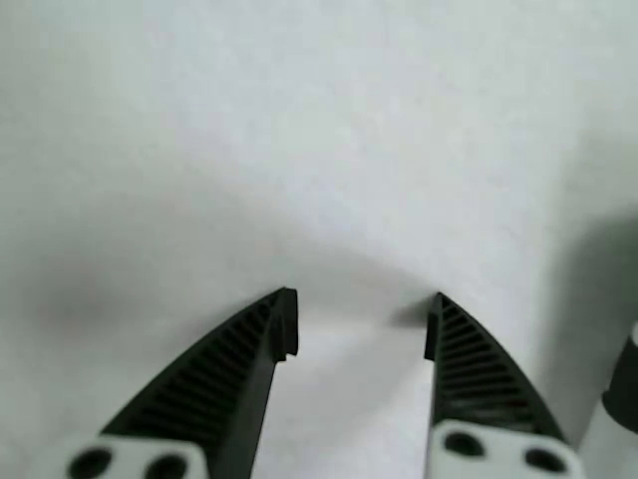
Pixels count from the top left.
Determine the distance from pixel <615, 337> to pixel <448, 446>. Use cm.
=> 11 cm
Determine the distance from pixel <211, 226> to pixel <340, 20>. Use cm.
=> 7 cm
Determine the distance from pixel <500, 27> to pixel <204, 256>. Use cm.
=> 10 cm
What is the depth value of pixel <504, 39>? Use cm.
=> 11 cm
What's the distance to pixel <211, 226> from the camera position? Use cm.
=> 14 cm
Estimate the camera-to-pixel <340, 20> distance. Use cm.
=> 11 cm
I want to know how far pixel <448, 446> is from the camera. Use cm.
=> 8 cm
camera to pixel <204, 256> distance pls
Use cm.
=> 14 cm
